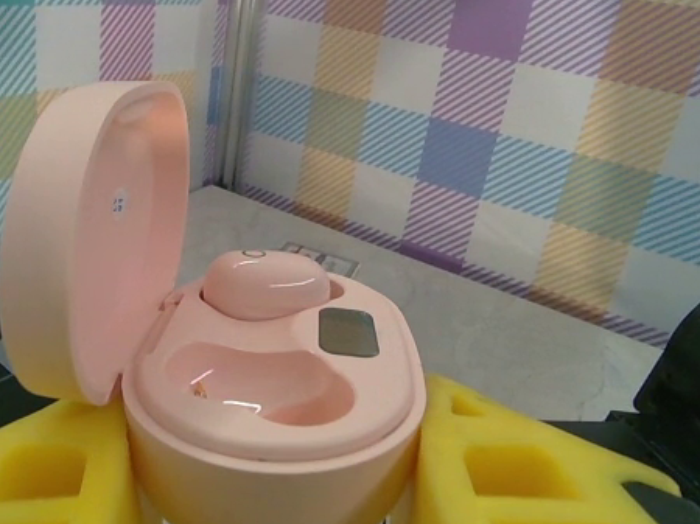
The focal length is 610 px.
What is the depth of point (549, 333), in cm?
64.0
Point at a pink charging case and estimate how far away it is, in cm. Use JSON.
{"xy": [274, 426], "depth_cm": 6.4}
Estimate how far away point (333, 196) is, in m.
0.900
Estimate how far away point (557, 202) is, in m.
0.735
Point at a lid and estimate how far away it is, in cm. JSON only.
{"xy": [126, 210], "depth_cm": 9.0}
